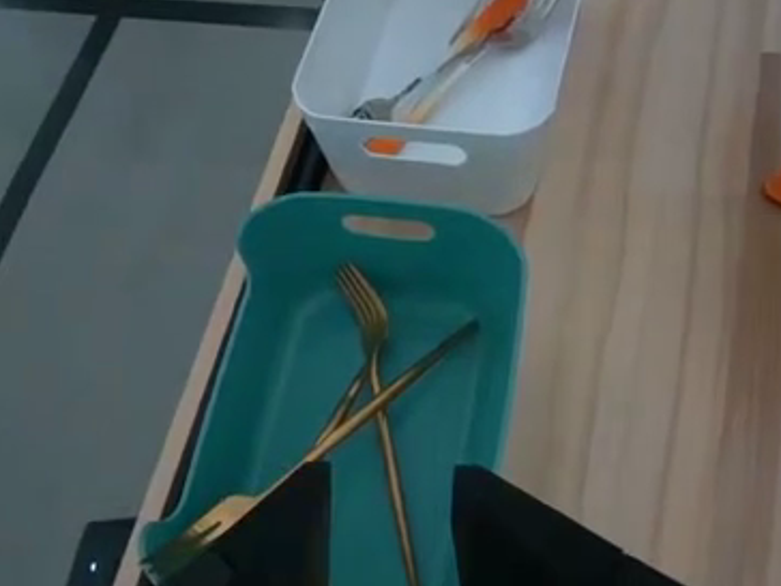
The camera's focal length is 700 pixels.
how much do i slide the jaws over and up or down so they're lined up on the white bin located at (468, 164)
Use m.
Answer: 0.055 metres right, 0.039 metres up.
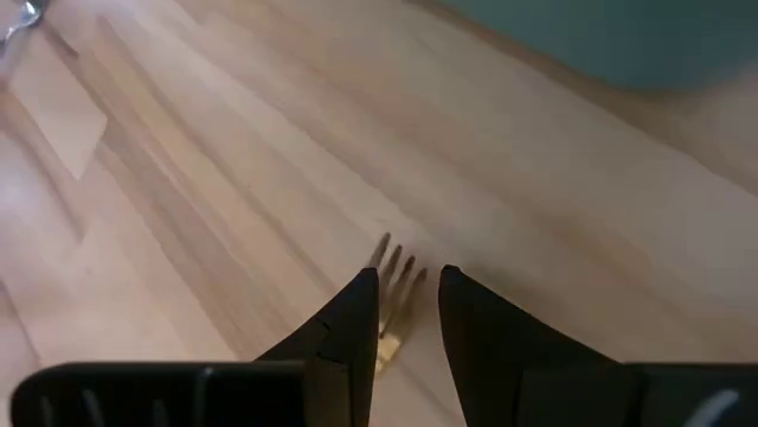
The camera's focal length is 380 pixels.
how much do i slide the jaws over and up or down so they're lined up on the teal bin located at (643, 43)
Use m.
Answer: 0.057 metres right, 0.063 metres up.
